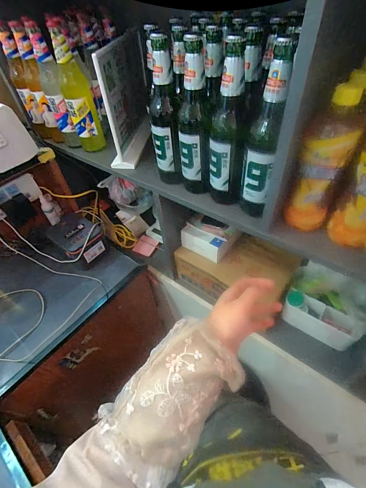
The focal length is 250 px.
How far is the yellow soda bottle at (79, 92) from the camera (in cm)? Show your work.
Edges: (48, 15), (99, 151)
Real size ≈ 35.5 cm
Size in pixels = √((99 - 48)² + (151 - 15)²) = 145 px
Depth = focal length × real size / size in pixels = 250 × 35.5 / 145 = 61.2 cm
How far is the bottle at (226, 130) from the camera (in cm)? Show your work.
Edges: (237, 35), (220, 203)
Real size ≈ 29.5 cm
Size in pixels = √((237 - 220)² + (203 - 35)²) = 169 px
Depth = focal length × real size / size in pixels = 250 × 29.5 / 169 = 43.6 cm
